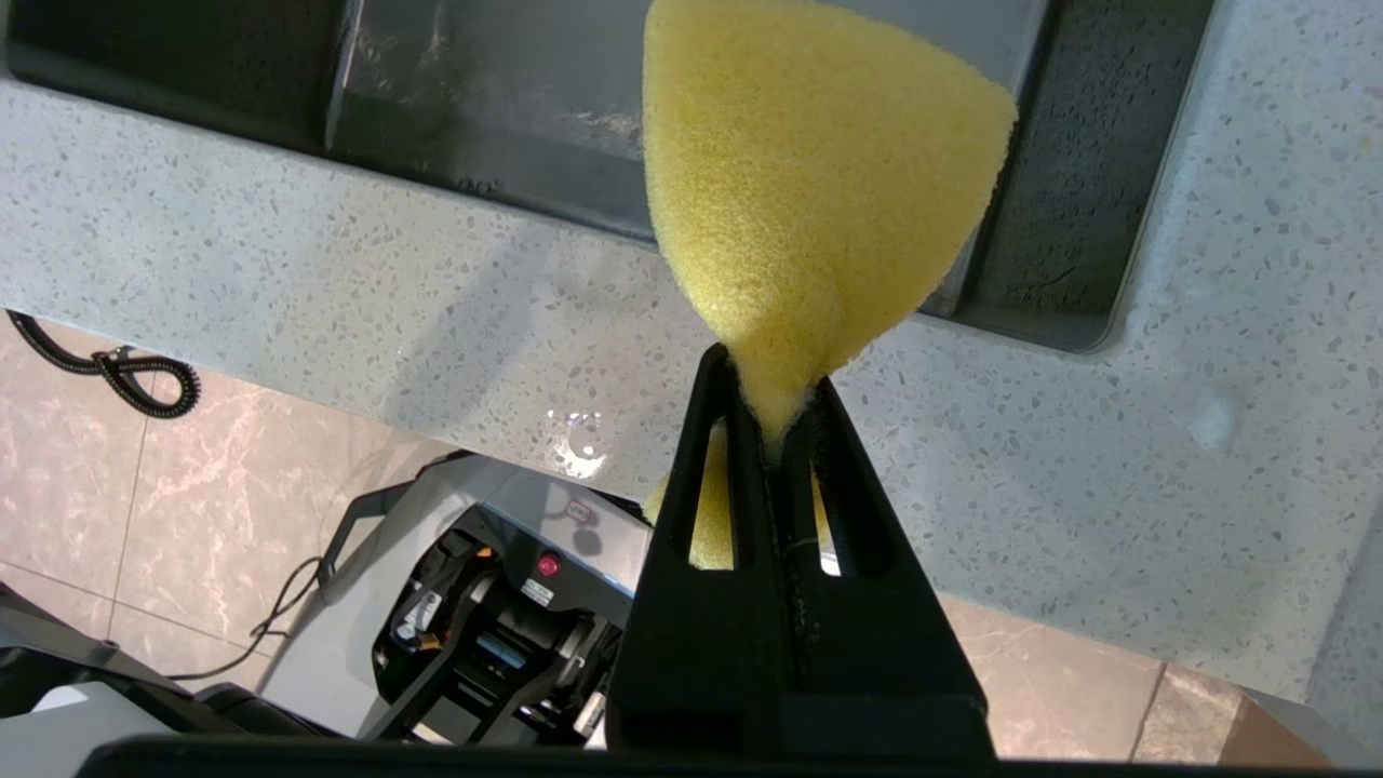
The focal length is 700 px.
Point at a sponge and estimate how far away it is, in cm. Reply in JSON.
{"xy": [828, 128], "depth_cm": 9.8}
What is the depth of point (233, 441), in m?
1.330
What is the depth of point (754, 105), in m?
0.099
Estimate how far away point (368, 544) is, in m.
1.054
